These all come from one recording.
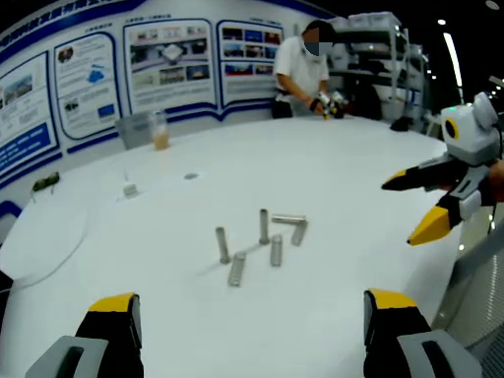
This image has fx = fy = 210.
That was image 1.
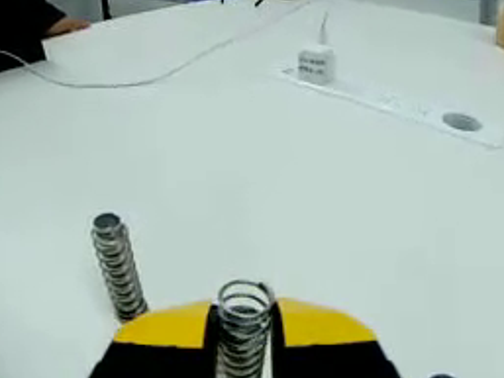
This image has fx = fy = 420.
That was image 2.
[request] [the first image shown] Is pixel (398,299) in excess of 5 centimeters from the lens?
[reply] yep
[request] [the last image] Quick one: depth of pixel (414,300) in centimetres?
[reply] 19 centimeters
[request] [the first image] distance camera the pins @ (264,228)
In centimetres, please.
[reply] 30 centimeters
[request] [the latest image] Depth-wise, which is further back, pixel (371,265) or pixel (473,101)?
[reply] pixel (473,101)
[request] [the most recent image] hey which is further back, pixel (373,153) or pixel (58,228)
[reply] pixel (373,153)
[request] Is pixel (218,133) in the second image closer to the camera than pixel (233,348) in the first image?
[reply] nope
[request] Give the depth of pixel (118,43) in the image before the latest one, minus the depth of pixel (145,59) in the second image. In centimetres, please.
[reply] 83 centimeters
